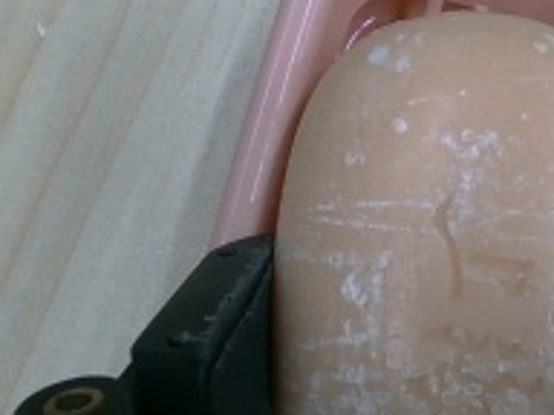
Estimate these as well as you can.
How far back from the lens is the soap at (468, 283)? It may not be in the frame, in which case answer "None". ~7.2 cm
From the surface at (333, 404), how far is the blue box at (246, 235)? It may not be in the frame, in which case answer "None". None
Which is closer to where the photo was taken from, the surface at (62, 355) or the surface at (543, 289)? the surface at (543, 289)
